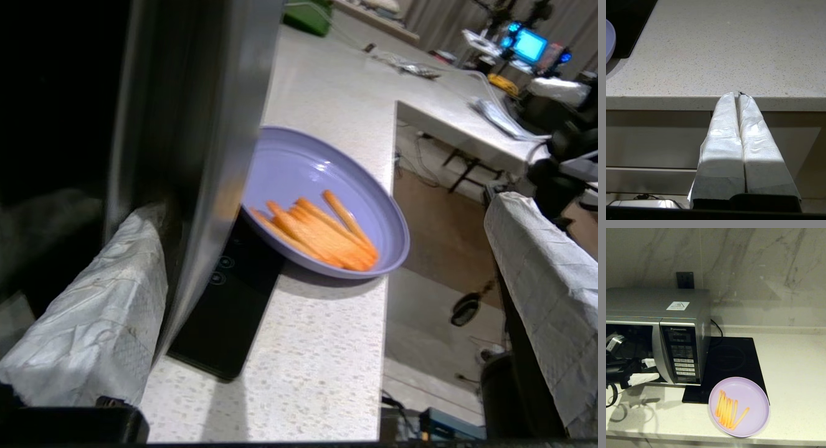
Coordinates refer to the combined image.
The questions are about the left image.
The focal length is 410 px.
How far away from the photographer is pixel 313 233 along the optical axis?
370 millimetres

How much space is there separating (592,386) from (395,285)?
1609 millimetres

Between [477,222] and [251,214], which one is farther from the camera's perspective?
[477,222]

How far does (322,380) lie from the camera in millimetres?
278

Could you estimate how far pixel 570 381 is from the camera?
7.7 centimetres

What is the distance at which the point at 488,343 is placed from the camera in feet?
5.192

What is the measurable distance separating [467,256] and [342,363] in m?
1.841

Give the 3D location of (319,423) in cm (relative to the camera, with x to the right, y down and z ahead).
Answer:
(1.3, 12.6, 25.4)

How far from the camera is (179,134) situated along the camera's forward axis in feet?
0.380

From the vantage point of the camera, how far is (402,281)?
5.449ft

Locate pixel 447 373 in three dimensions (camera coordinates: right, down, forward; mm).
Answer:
(518, 521, 1403)

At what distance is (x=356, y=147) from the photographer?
571 millimetres

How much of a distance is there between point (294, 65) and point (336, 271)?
0.497 m

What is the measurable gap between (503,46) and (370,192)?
2.423 meters

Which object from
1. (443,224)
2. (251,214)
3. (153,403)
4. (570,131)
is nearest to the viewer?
(153,403)

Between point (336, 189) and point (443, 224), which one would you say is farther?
point (443, 224)

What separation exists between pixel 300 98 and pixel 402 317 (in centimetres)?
111.2

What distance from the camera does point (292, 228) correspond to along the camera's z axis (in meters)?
0.359

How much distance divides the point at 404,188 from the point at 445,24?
1.694 m

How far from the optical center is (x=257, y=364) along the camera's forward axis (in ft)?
0.880

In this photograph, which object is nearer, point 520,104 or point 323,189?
point 323,189

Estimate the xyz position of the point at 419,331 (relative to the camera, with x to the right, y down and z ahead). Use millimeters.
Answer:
(445, 397, 1503)

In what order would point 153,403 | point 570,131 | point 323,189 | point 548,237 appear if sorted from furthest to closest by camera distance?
point 570,131 > point 323,189 > point 153,403 > point 548,237
